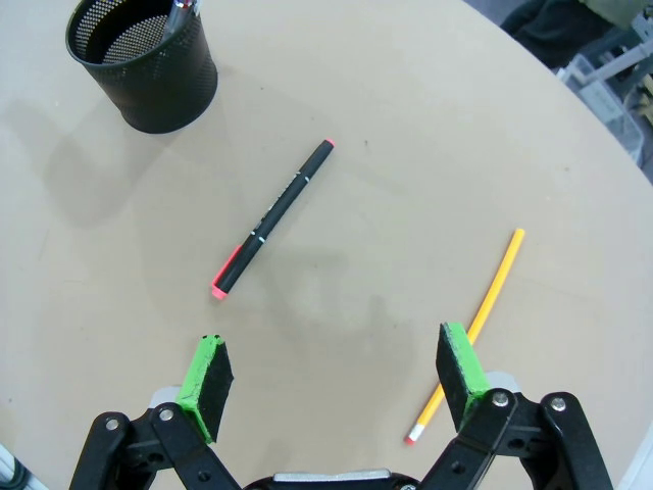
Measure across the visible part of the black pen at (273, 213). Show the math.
True size ≈ 13.0 cm
Edge pixels: (214, 295), (327, 140)
Size in pixels = sqrt((327 - 214)^2 + (295 - 140)^2) = 192 px
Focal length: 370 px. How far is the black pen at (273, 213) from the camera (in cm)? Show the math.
Depth = focal length * true size / size in pixels = 370 * 13.0 / 192 = 25.1 cm
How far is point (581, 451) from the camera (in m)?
0.065
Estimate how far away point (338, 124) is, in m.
0.260
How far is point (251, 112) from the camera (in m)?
0.252
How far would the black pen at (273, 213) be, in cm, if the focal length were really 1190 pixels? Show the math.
Depth = focal length * true size / size in pixels = 1190 * 13.0 / 192 = 80.6 cm
